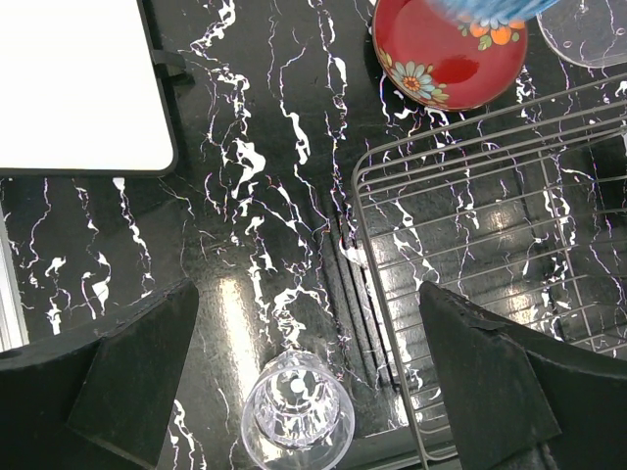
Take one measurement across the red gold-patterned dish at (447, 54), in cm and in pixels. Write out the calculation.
Real span ≈ 14.8 cm
Edge pixels: (373, 41), (518, 74)
Apparent span = √((518 - 373)² + (74 - 41)²) = 149 px
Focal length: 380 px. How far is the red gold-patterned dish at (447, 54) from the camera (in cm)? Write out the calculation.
Depth = focal length · real span / apparent span = 380 · 14.8 / 149 = 37.7 cm
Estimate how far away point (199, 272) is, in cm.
36.4
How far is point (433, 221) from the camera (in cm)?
38.3
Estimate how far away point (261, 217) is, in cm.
37.1
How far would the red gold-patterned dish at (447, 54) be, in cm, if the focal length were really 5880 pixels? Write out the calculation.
Depth = focal length · real span / apparent span = 5880 · 14.8 / 149 = 584.1 cm
